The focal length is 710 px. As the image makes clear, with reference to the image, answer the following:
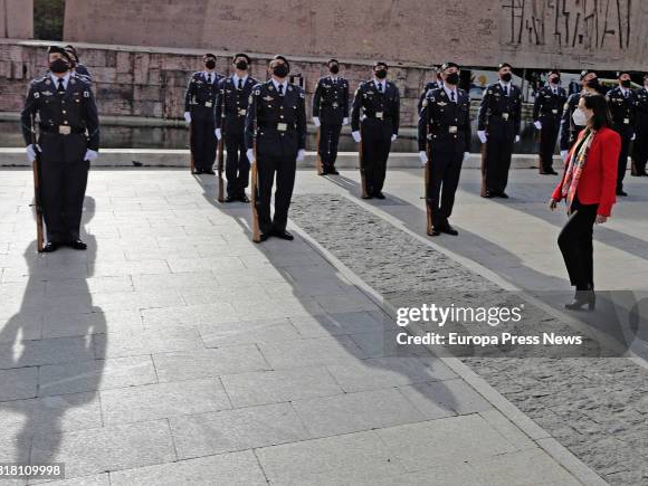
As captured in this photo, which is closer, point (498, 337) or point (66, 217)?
point (498, 337)

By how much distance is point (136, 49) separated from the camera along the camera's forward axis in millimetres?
23606

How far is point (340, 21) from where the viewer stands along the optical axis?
88.1 feet

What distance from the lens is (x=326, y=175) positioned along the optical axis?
12.4m

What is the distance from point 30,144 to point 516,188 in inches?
314

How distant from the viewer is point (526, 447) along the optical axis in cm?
376

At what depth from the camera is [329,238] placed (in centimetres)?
805

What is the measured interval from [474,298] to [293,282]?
5.29 ft

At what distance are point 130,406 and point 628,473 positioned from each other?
2651 mm

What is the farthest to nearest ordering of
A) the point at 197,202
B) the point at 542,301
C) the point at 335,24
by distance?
1. the point at 335,24
2. the point at 197,202
3. the point at 542,301

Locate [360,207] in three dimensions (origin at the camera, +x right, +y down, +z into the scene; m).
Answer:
(0.50, -0.49, 9.87)

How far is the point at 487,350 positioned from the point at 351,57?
2350 centimetres

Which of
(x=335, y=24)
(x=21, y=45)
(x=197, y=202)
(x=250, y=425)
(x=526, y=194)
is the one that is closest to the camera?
(x=250, y=425)

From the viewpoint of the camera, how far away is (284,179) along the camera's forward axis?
7.95 m

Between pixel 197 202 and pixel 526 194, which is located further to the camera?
pixel 526 194

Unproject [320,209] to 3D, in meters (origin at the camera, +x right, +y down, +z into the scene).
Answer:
(-0.05, -0.45, 9.62)

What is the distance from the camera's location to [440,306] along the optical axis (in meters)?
5.92

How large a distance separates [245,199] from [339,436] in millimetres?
6291

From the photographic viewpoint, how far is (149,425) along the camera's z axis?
3.82 m

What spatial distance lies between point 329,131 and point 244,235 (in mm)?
4657

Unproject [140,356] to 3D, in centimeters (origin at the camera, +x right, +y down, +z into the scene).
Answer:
(-121, 75, 470)

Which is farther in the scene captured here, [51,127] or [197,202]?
[197,202]

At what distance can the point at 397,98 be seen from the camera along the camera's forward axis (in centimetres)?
1067
